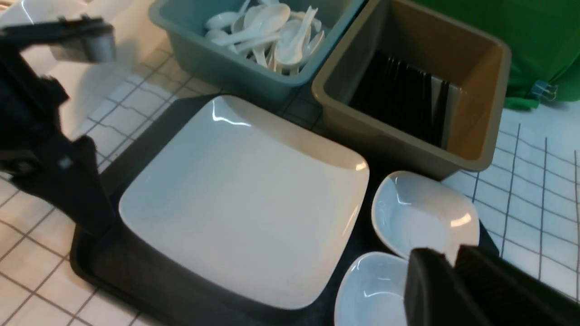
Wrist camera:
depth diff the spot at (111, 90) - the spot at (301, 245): 8.3 cm.
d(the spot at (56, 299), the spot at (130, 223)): 9.5 cm.
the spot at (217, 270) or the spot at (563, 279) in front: The spot at (217, 270).
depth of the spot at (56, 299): 38.9 cm.
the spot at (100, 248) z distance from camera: 42.3 cm.
